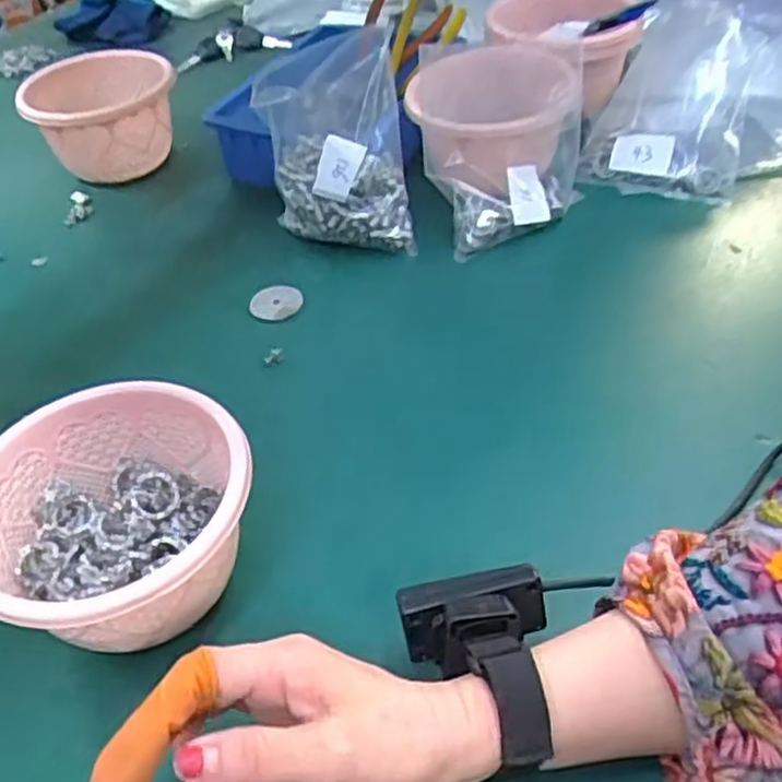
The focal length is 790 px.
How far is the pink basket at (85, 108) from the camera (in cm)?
82.3
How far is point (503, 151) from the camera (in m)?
0.665
